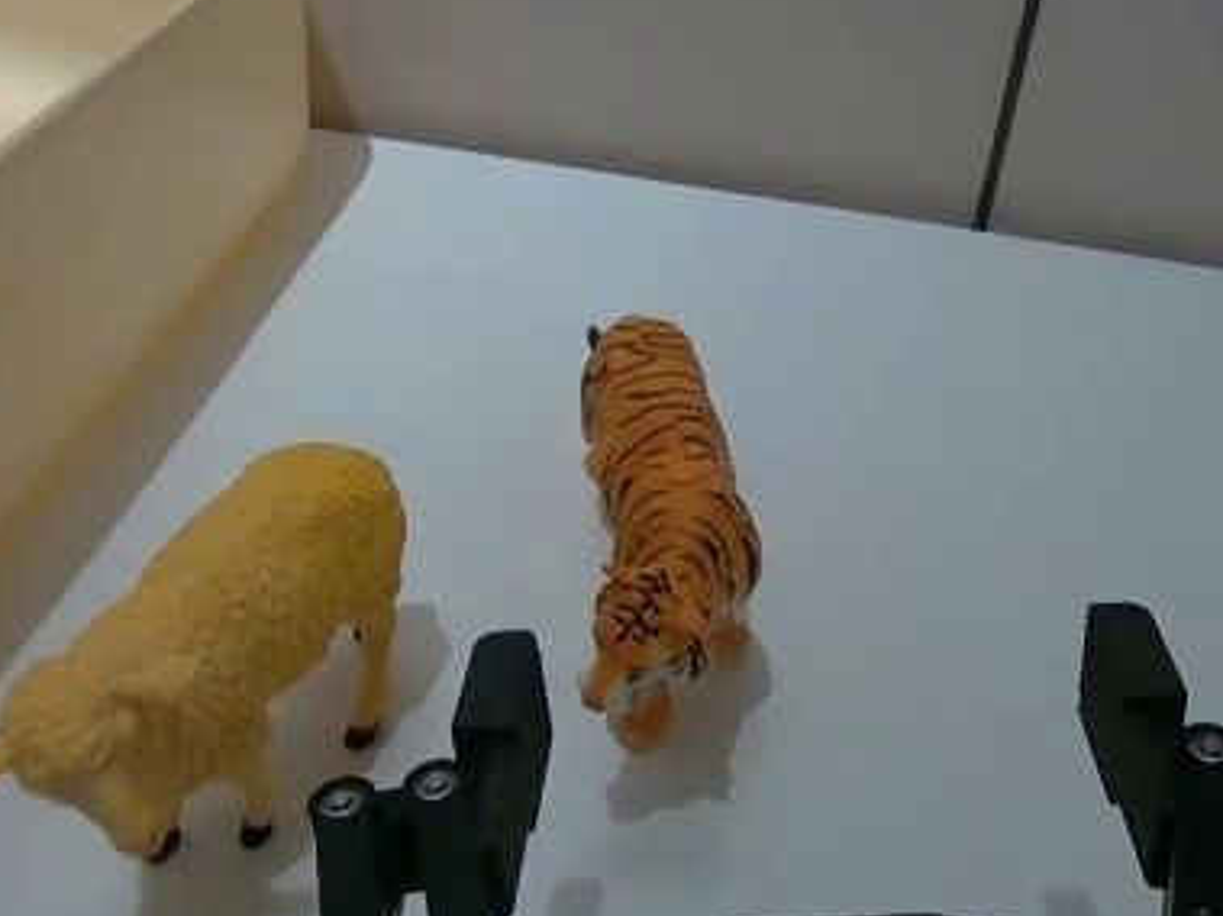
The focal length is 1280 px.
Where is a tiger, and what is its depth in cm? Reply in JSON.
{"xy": [666, 495], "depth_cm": 22.1}
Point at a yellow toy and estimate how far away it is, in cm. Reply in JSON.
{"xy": [217, 640], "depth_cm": 18.7}
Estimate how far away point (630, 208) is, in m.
0.380
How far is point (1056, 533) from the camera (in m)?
0.302
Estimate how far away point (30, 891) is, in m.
0.207
